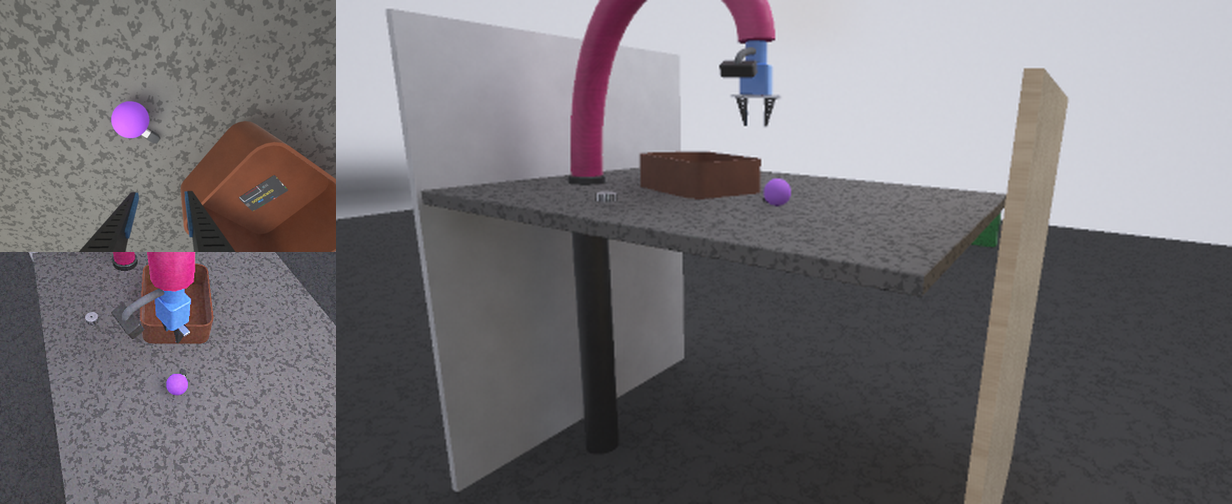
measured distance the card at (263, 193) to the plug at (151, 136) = 26.1 cm
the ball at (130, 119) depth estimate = 20.8 cm
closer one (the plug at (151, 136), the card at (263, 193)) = The plug
